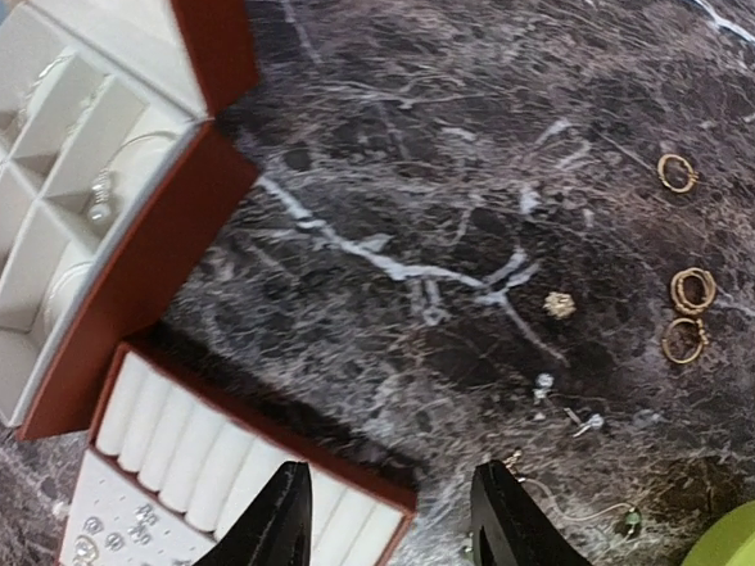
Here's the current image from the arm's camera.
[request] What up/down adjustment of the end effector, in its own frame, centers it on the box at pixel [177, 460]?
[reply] Down by 0.068 m
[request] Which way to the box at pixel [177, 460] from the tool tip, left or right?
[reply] left
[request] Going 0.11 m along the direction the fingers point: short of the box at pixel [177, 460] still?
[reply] Nope
